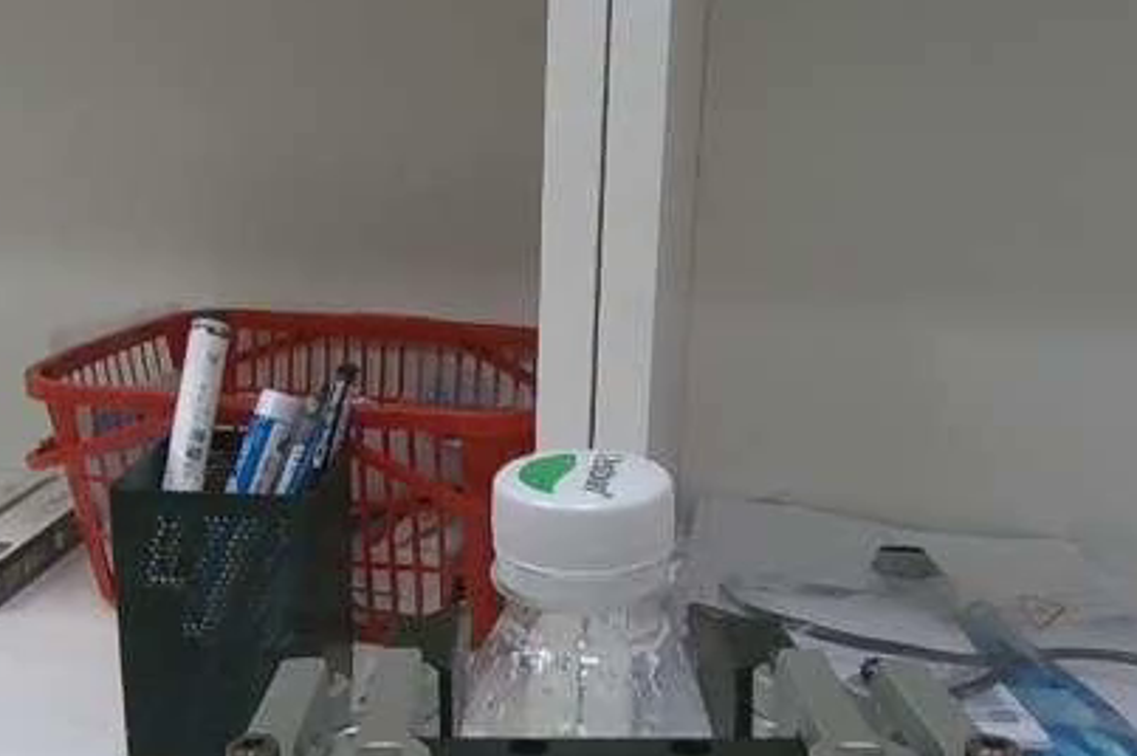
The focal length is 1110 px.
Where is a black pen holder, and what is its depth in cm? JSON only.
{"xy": [227, 602], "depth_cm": 38.3}
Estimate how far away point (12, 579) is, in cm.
53.3
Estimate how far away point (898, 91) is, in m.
0.548
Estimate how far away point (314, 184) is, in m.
0.618
